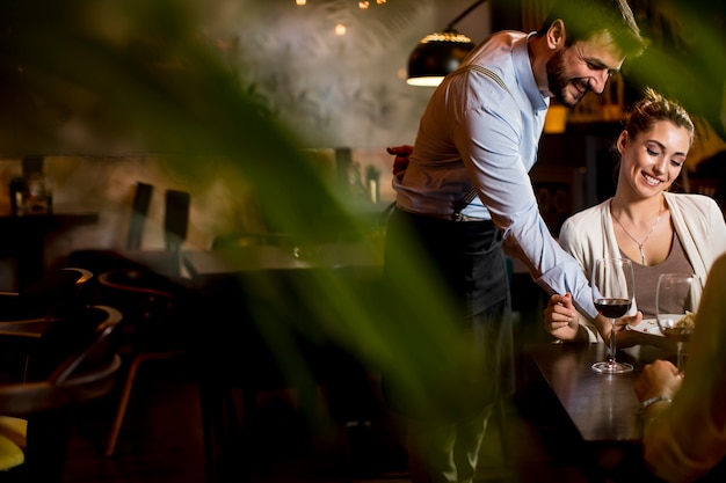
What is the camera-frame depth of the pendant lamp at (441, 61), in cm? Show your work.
Opposite edges: (457, 31), (411, 85)
True span parallel to the image plane ≈ 35.1 cm
Apparent span = √((457 − 411)² + (85 − 31)²) = 71 px
Focal length ≈ 860 px
Depth = focal length × true span / apparent span = 860 × 35.1 / 71 = 425.2 cm
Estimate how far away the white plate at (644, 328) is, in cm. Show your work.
Opposite edges: (627, 328), (663, 334)
True span parallel to the image plane ≈ 6.6 cm
Apparent span = √((663 − 627)² + (334 − 328)²) = 36 px
Depth = focal length × true span / apparent span = 860 × 6.6 / 36 = 157.7 cm
